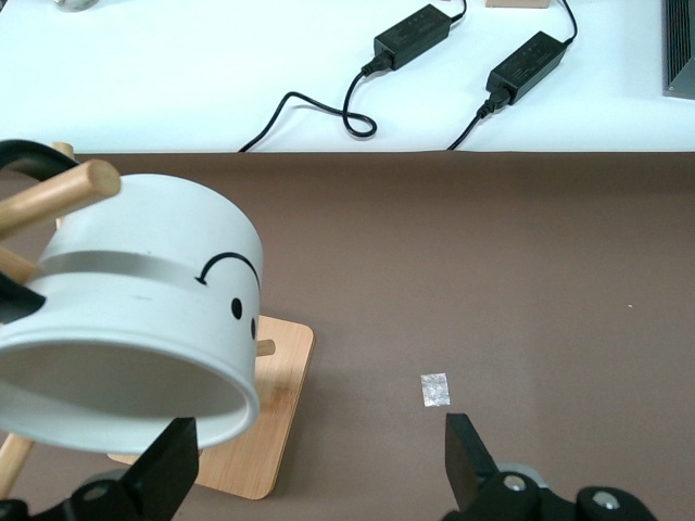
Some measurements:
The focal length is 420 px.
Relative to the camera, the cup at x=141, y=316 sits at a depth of 12.7 centimetres.
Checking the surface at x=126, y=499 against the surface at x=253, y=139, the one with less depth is the surface at x=126, y=499.
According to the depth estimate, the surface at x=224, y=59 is 60.5 centimetres from the camera.
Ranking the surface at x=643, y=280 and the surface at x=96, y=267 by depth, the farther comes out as the surface at x=643, y=280.
